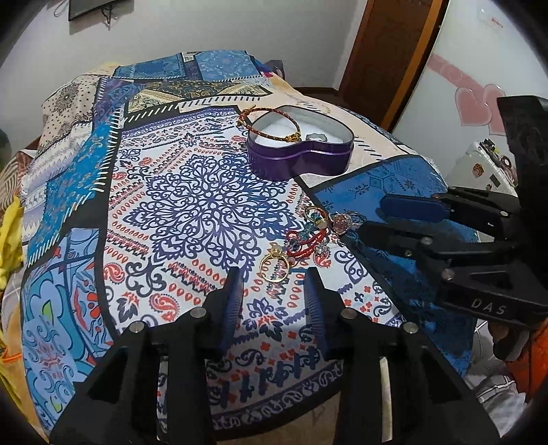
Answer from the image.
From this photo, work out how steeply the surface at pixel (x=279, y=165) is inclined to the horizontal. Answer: 87 degrees.
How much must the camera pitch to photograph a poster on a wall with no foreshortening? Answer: 53 degrees.
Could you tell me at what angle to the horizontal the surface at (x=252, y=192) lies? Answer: 0 degrees.
